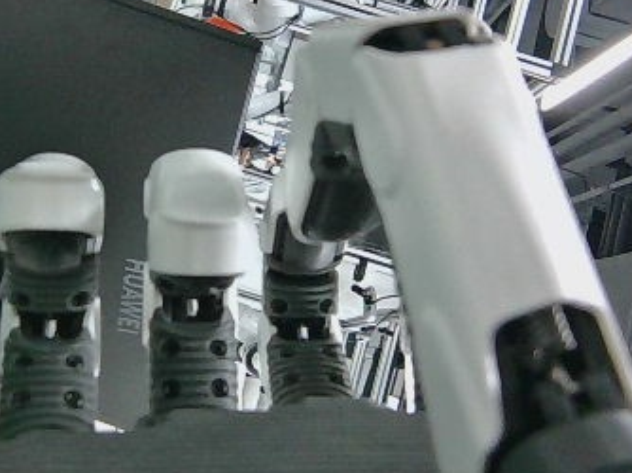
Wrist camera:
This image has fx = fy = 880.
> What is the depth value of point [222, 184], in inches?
Approximately 7.4 in.
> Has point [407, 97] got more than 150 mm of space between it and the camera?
no
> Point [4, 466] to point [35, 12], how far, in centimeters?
Straight line: 43.6 cm.
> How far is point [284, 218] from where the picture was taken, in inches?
The camera is 6.6 in from point [284, 218].
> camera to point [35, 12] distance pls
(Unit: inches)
Depth: 19.3 in.
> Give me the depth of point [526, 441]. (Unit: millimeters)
Roughly 88 mm.
